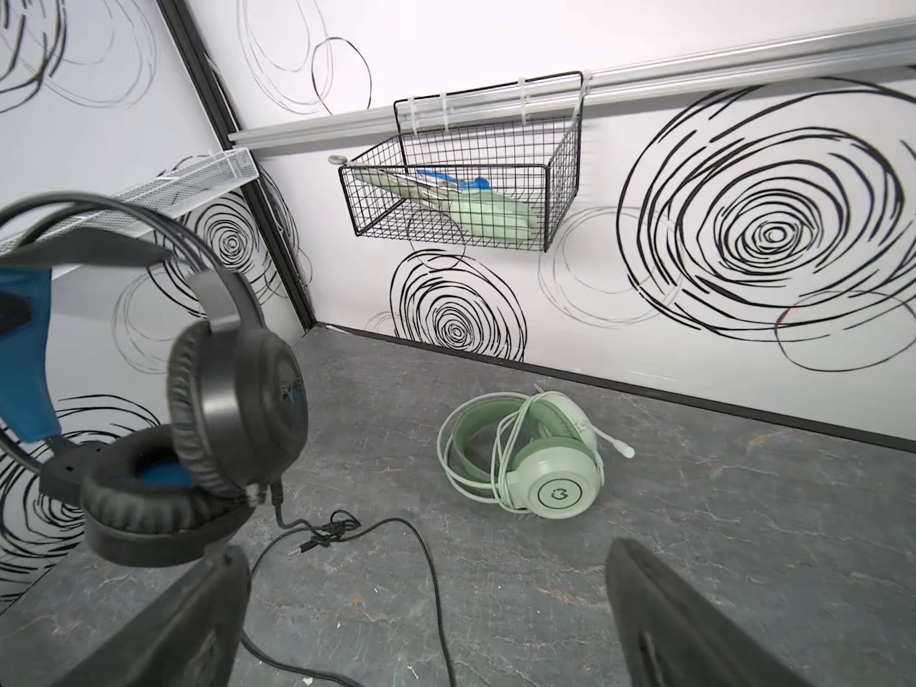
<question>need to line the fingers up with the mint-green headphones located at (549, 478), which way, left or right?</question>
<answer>right</answer>
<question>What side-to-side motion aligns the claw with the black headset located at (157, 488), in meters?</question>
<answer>left: 0.155</answer>
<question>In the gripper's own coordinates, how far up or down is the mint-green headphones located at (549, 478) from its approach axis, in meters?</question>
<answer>down: 0.246</answer>
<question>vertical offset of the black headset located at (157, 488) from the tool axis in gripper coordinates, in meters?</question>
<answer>down: 0.085</answer>
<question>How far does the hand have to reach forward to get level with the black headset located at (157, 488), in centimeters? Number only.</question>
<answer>10.4</answer>
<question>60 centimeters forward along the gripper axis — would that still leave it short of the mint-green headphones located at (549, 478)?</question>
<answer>No.</answer>
